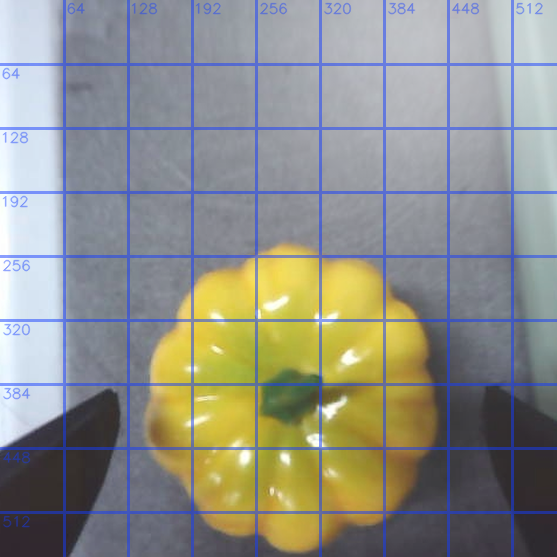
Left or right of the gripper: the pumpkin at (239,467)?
left
